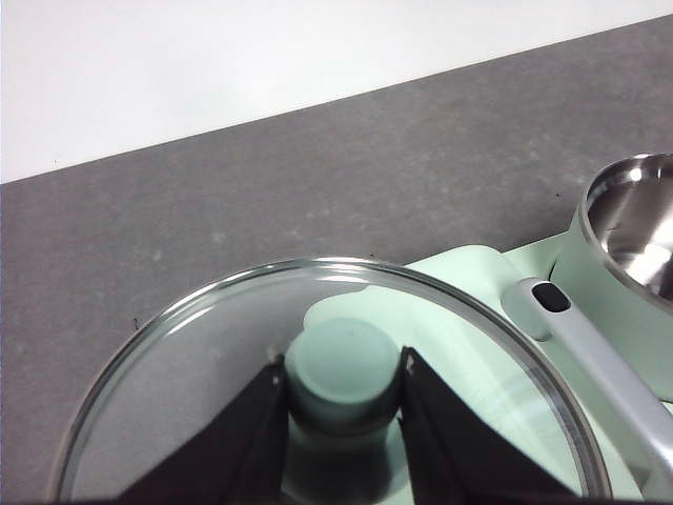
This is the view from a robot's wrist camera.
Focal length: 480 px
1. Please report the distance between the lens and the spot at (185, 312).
Roughly 0.174 metres
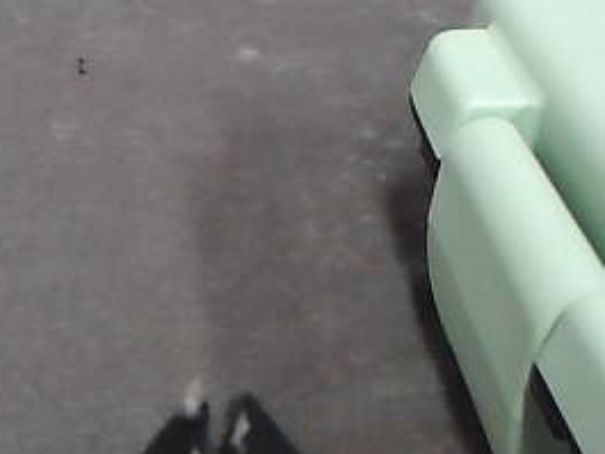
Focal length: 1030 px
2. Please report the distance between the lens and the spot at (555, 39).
Roughly 0.293 metres
